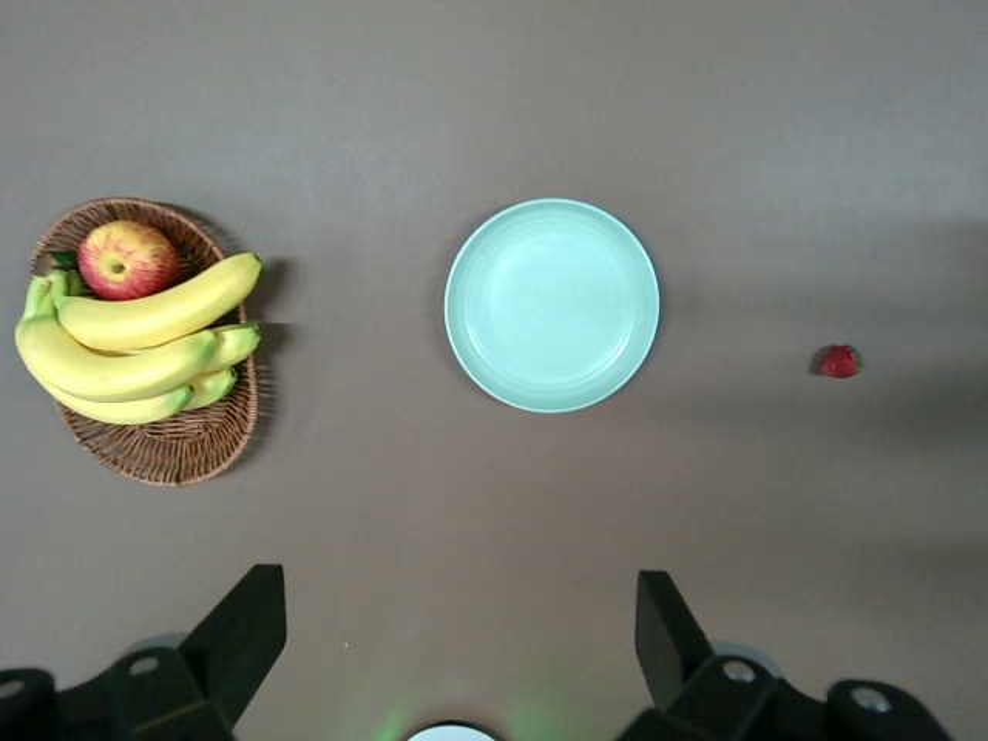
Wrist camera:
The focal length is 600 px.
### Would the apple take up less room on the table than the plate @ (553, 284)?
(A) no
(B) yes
(B)

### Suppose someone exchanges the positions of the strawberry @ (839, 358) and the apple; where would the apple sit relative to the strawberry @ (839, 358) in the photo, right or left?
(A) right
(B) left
(A)

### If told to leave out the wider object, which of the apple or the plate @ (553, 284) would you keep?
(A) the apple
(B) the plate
(A)

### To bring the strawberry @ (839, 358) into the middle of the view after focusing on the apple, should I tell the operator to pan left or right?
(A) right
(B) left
(A)

